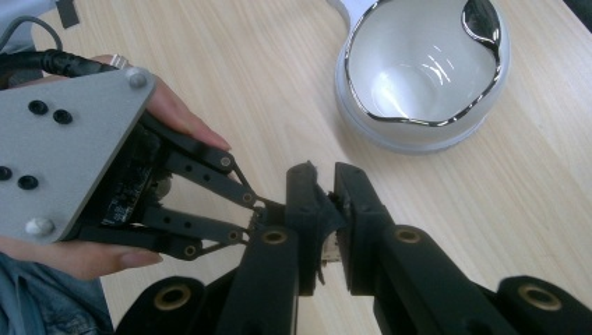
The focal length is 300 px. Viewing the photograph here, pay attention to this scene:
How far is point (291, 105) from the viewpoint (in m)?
0.344

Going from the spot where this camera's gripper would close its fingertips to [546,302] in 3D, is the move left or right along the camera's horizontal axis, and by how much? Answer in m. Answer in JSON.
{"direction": "right", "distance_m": 0.036}

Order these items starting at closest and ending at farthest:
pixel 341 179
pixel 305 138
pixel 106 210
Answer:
pixel 341 179, pixel 106 210, pixel 305 138

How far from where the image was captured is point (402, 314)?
0.063 meters

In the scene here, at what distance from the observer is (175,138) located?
0.151 meters

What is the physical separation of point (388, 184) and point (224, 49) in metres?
0.249

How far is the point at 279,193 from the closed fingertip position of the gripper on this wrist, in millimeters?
212

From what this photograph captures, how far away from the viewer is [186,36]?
37.2cm

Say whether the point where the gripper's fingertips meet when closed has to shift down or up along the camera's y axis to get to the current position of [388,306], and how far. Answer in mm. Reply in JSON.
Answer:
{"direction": "down", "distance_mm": 24}

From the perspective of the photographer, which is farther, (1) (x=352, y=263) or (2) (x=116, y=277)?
(2) (x=116, y=277)

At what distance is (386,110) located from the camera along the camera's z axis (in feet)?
1.018

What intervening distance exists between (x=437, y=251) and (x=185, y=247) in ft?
0.431

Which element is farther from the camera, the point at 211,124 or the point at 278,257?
the point at 211,124

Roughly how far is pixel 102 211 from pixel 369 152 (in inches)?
10.05

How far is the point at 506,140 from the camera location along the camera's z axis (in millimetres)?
321

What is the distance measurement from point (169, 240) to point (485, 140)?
1.058 ft

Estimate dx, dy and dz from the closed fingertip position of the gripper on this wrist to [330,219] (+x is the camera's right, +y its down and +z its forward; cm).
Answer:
(0.2, 0.7, -2.2)

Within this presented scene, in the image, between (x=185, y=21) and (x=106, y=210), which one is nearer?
(x=106, y=210)

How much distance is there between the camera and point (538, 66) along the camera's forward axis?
1.099ft

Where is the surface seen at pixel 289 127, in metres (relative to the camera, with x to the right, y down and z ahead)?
(-0.006, -0.045, 0.338)

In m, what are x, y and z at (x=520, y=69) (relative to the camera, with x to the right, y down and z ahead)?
(0.252, -0.111, 0.336)

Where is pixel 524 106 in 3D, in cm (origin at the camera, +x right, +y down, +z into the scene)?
(25.0, -6.7, 32.7)

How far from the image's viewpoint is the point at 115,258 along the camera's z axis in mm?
145

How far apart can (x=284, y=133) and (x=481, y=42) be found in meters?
0.196

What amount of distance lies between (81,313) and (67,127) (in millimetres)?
367

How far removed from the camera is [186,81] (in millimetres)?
358

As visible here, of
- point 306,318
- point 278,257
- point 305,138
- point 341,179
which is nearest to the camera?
point 278,257
